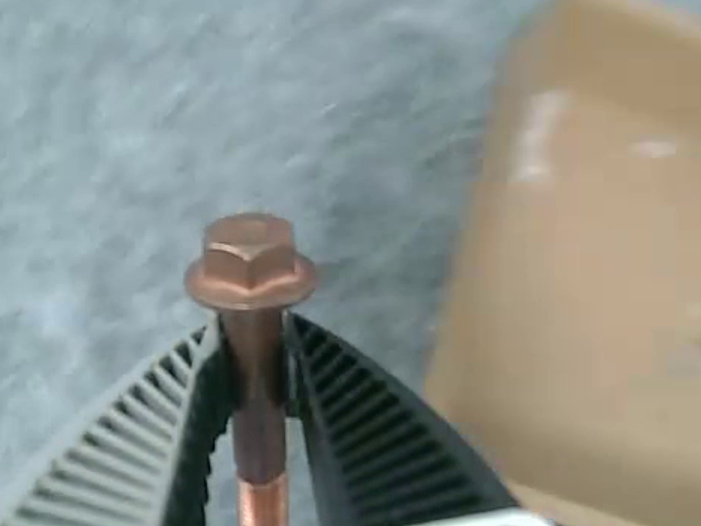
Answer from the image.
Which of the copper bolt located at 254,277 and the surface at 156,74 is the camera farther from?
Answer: the surface at 156,74
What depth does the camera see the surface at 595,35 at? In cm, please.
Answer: About 22.8 cm.
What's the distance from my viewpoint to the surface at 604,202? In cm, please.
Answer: Depth: 23.8 cm.
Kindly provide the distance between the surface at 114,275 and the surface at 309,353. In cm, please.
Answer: Estimated: 9.9 cm.
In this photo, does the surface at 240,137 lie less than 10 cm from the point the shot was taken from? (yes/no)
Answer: No.
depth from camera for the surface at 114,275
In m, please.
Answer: I'd estimate 0.193 m.
